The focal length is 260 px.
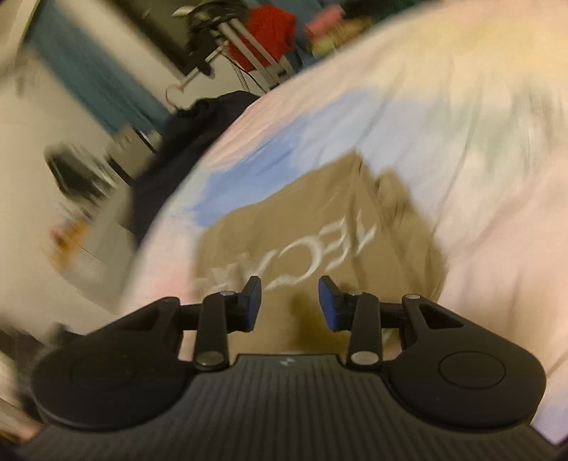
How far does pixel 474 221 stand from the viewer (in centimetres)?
16.8

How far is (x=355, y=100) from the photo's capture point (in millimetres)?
358

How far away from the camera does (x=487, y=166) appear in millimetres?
183

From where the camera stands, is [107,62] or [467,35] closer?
[467,35]

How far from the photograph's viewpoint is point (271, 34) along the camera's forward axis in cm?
100.6

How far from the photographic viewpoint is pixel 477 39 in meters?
0.271

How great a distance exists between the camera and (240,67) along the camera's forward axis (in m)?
1.097

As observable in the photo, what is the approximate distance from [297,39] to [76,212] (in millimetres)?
1536

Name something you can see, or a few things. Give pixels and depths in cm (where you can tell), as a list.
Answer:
- rack (253, 49)
- sheet (461, 124): 22.8 cm
- dark garment (184, 142): 60.1 cm
- shirt (301, 227): 24.5 cm

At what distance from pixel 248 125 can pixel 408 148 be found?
41.6cm

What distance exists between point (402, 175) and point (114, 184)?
1.497m

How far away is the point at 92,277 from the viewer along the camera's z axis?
0.995 metres

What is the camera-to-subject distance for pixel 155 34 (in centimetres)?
135.1

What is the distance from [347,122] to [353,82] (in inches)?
4.42

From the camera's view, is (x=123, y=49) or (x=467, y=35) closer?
(x=467, y=35)

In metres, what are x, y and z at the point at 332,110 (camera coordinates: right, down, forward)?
(0.066, -0.168, 0.372)

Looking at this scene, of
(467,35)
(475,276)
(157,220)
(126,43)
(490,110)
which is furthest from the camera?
(126,43)

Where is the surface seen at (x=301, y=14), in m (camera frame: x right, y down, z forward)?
(0.073, -1.119, 1.105)
